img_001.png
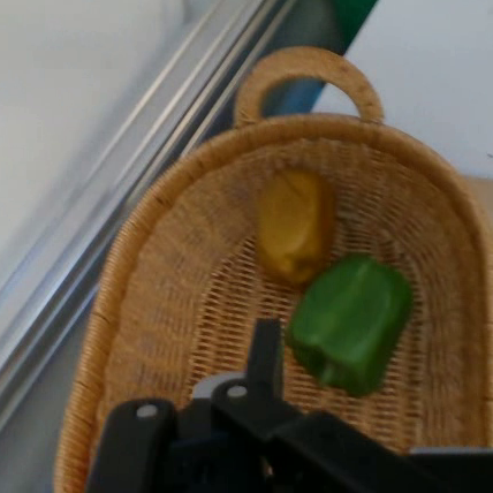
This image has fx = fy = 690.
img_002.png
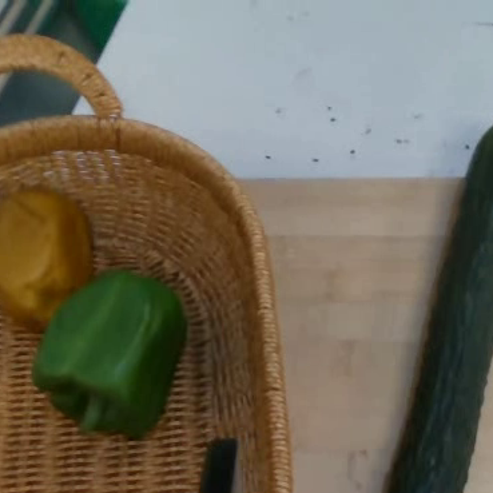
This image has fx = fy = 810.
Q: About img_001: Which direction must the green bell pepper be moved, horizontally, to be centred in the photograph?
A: left
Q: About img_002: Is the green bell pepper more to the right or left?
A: left
